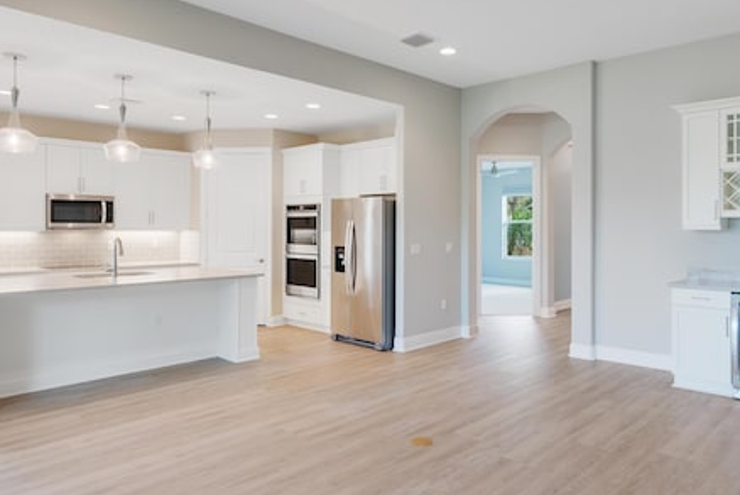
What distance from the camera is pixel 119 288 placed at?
16.6 ft

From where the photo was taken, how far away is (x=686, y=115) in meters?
4.72

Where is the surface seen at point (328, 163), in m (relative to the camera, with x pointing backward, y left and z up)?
(-7.49, 0.54, 1.14)

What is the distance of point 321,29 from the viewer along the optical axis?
15.8 feet

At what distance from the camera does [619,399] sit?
4.42 meters

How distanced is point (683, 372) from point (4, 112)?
7888 millimetres

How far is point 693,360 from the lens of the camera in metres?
4.57

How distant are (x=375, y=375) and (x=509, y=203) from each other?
884 cm

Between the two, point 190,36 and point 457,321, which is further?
point 457,321

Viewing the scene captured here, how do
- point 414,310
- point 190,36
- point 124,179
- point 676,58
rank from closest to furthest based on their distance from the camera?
point 190,36
point 676,58
point 414,310
point 124,179

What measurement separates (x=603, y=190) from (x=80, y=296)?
5.04 metres

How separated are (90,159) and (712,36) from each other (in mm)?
7285

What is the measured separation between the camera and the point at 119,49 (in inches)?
167

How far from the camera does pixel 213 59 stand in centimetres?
446

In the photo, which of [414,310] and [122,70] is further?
[414,310]

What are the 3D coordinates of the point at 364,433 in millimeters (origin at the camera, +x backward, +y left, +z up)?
(-3861, 30, -1240)

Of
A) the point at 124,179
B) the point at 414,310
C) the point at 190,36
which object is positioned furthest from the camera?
the point at 124,179

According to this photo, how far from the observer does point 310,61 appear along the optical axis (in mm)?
5157

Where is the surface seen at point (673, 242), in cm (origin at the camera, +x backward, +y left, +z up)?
(-512, -286, 5)

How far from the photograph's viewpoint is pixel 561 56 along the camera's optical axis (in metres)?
5.40

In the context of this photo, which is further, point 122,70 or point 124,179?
point 124,179

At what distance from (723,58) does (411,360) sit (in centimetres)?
410

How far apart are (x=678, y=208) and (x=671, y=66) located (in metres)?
1.35
